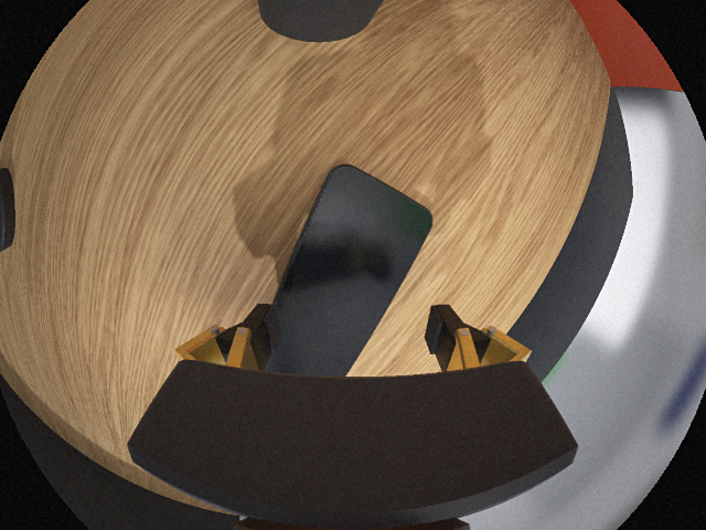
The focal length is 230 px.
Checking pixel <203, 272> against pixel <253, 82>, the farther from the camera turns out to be pixel <203, 272>.
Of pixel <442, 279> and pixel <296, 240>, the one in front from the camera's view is pixel <296, 240>.
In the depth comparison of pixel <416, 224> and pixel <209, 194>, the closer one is pixel <209, 194>.
